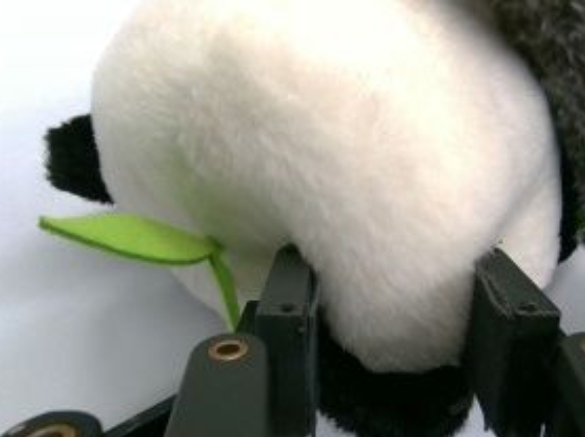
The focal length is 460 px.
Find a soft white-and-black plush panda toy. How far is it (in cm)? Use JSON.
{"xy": [323, 158], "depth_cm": 8.2}
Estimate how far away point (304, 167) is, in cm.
8.2
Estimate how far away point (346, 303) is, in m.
0.087
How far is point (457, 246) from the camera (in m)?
0.084
